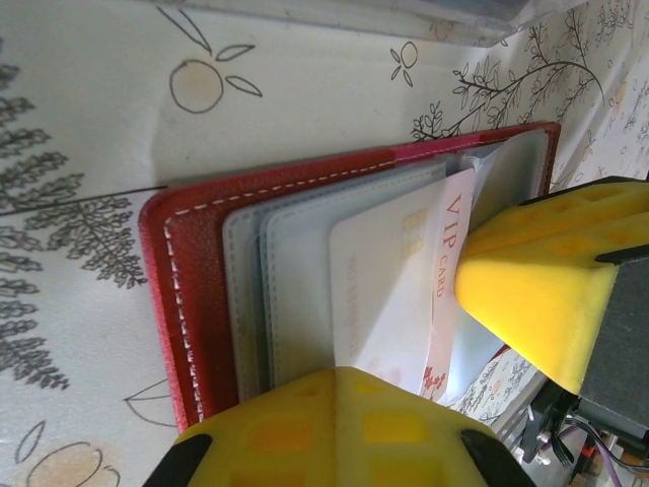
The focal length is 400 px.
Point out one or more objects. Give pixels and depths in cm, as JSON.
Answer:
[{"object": "card holder", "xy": [198, 294], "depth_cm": 6.8}]

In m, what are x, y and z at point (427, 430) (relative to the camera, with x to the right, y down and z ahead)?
(0.016, 0.030, 0.064)

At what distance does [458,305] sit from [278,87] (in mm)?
90

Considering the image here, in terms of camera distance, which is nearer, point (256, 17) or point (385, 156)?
point (256, 17)

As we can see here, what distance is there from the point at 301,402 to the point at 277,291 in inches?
0.84

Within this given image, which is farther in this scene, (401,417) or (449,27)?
(449,27)

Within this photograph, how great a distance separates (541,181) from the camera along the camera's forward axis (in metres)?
0.162

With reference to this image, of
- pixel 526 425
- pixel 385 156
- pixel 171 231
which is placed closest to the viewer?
pixel 171 231

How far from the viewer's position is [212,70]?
0.061 meters

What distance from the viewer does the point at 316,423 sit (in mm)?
66

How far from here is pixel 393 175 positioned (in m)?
0.091

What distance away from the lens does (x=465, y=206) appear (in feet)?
0.372

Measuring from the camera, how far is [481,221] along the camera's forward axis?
13.3cm

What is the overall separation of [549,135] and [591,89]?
0.163ft

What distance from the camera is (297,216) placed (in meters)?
0.073

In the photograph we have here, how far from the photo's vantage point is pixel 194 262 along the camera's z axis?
6.6 cm

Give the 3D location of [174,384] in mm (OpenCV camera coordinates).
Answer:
(-28, 26, 72)
